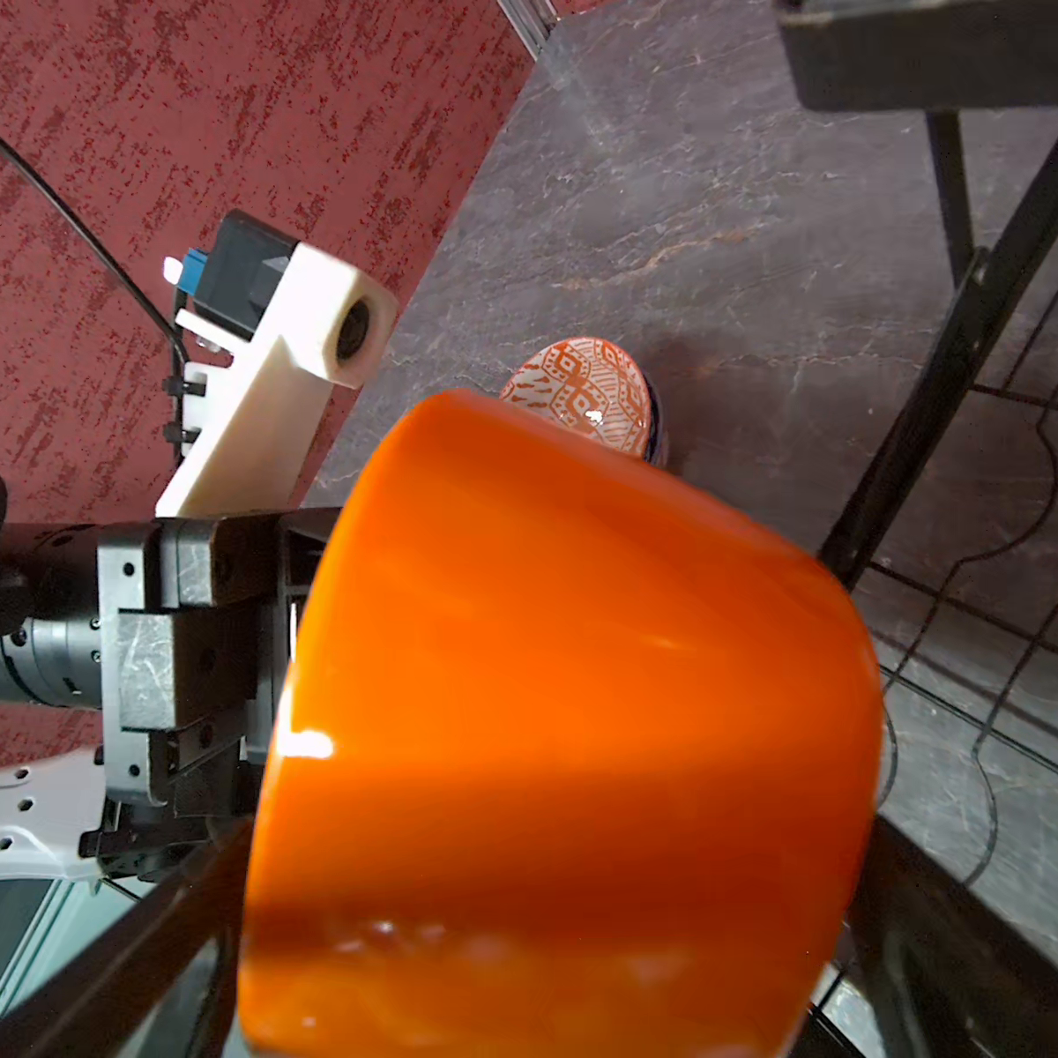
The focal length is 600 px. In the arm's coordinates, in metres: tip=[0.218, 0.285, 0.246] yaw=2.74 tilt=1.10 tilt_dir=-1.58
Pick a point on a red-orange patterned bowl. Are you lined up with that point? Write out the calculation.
Red-orange patterned bowl: pixel (584, 393)
Going straight down, the gripper lands at: (538, 854)
Offset right in the image: about -0.096 m, after correcting for the viewing angle (in raw pixels, the point is right of the landing spot)
Offset up in the image: about 0.249 m
Image right, in the arm's axes = (cos(yaw), sin(yaw)) = (cos(2.74), sin(2.74)) = (-0.920, 0.391)
Image up, in the arm's axes = (-sin(yaw), cos(yaw)) = (-0.391, -0.920)
Move = offset right * image right + offset up * image up = -0.096 * (-0.920, 0.391) + 0.249 * (-0.391, -0.920) = (-0.009, -0.267) m
Target = tip + move = (0.218, 0.285) + (-0.009, -0.267) = (0.209, 0.018) m
Distance to move = sqrt((-0.009)^2 + (-0.267)^2) = 0.267 m
Lined up (within 0.02 m)? 0.267 >= 0.02, so no
